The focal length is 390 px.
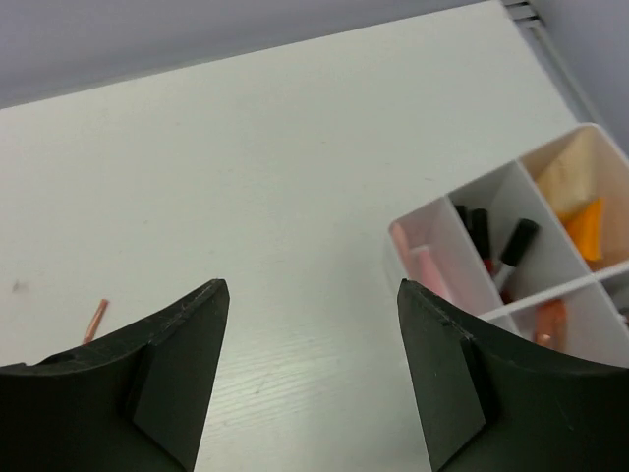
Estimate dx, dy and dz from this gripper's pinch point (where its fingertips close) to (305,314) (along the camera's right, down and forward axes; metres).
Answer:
(-0.006, 0.052, 0.206)

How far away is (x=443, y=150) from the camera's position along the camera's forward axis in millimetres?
413

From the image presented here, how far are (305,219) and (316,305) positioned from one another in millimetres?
89

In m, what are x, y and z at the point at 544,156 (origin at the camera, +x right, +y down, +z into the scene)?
(0.166, -0.055, 0.273)

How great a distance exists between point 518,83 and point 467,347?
45.8 centimetres

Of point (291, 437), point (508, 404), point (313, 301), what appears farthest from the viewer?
point (313, 301)

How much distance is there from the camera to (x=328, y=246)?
0.380 metres

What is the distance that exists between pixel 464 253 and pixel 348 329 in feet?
0.402

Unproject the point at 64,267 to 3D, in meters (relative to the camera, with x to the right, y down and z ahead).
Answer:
(-0.254, 0.034, 0.395)

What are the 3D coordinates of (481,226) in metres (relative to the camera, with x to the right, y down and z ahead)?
(0.126, -0.006, 0.287)

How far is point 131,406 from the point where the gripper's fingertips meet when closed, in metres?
0.083

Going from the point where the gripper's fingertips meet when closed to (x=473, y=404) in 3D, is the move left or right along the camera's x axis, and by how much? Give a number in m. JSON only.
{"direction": "right", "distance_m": 0.033}

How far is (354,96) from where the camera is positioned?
17.88 inches

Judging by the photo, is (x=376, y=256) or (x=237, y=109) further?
(x=237, y=109)

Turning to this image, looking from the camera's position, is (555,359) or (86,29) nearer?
(555,359)

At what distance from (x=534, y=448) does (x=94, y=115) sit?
21.57 inches

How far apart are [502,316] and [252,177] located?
0.279 metres

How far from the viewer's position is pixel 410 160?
41.2 cm

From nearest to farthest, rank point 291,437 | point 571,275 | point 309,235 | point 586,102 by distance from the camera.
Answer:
point 571,275, point 291,437, point 309,235, point 586,102

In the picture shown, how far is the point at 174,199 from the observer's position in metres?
0.417

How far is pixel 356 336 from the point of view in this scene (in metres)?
0.343

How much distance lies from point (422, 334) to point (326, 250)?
0.862 feet

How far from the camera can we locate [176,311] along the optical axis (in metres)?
0.107

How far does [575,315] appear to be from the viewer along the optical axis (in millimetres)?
261

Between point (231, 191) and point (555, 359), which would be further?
point (231, 191)

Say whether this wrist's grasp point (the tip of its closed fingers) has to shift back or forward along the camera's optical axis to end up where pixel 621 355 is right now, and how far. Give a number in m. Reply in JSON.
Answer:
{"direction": "forward", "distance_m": 0.081}

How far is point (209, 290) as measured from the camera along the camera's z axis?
5.11 inches
